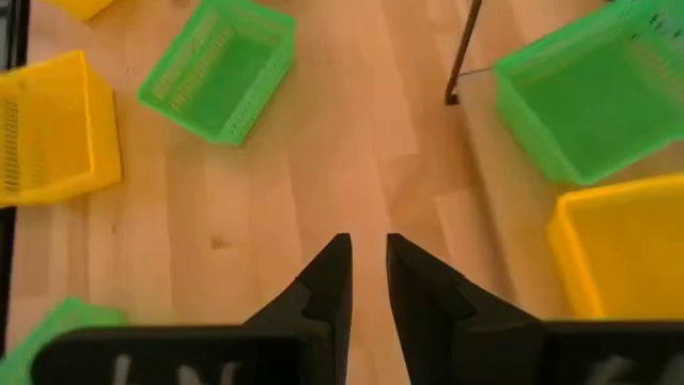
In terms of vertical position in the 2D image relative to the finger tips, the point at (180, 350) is further down.
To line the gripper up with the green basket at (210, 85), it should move 16.3 cm to the left and 3.3 cm up.
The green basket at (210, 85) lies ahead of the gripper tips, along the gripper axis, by 32.7 cm.
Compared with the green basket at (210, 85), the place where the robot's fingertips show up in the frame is lower.
